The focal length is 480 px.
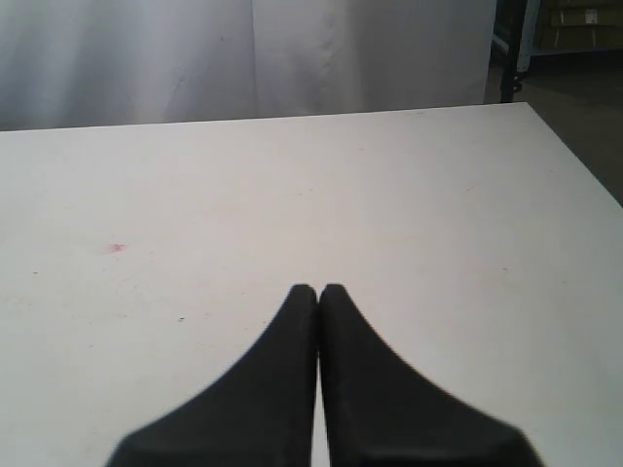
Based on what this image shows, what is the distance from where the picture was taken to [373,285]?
1.266ft

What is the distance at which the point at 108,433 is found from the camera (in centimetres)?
29.5

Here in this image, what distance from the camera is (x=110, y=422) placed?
0.990 feet

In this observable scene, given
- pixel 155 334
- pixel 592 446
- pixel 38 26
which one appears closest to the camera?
pixel 592 446

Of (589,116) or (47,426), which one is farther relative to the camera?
(589,116)

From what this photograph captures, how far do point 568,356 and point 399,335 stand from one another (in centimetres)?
11.0

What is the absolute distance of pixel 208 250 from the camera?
1.436ft

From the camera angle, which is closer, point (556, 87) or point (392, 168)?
point (392, 168)

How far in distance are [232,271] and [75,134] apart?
1.316 feet

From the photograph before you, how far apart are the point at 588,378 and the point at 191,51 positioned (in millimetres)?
724

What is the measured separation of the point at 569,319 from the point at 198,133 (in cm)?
49.2

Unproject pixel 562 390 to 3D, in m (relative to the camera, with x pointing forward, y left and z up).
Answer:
(0.299, -0.155, -0.109)

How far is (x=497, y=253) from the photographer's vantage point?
16.06 inches

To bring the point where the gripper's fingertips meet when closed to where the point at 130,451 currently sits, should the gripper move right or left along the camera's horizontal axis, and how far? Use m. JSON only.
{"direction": "left", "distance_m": 0.021}

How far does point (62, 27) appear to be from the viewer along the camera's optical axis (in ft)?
2.605

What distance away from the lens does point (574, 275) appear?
1.250ft

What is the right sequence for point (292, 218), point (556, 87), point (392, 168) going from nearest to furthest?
point (292, 218) < point (392, 168) < point (556, 87)

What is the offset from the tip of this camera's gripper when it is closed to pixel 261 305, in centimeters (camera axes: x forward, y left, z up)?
(25.6, 4.0, -3.9)

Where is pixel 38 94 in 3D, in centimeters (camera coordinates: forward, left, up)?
(85.0, 47.7, 20.8)

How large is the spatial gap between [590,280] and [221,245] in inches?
12.08

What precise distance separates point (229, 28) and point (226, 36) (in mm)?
13

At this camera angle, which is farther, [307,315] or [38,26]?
[38,26]

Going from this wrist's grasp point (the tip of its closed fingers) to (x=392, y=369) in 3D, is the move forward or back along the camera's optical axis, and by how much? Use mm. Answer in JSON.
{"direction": "back", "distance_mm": 43}

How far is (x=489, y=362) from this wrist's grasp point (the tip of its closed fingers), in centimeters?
24.0

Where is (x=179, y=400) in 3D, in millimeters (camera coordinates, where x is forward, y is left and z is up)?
(311, 84, -120)

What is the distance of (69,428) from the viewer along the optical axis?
0.983 feet

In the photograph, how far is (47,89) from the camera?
0.846m
